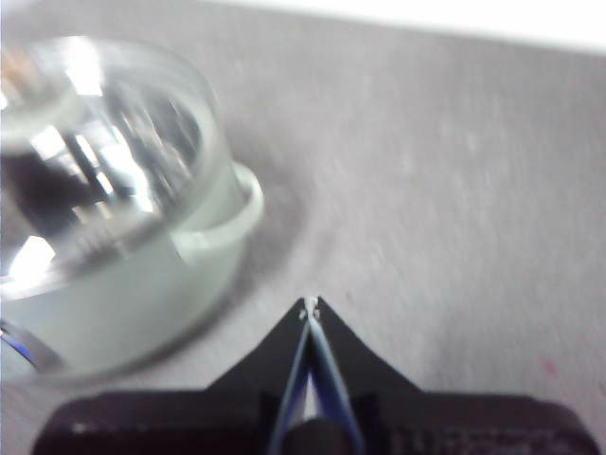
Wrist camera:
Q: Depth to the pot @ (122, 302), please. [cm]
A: The camera is 26.0 centimeters from the pot @ (122, 302).
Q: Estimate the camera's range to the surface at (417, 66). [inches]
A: 23.2 inches or so.
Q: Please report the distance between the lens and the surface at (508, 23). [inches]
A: Roughly 24.5 inches from the viewpoint.
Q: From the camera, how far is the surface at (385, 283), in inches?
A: Looks like 14.7 inches.
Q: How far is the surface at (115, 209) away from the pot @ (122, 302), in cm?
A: It comes to 17.8 centimeters.
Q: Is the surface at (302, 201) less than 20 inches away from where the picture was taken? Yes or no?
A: Yes.
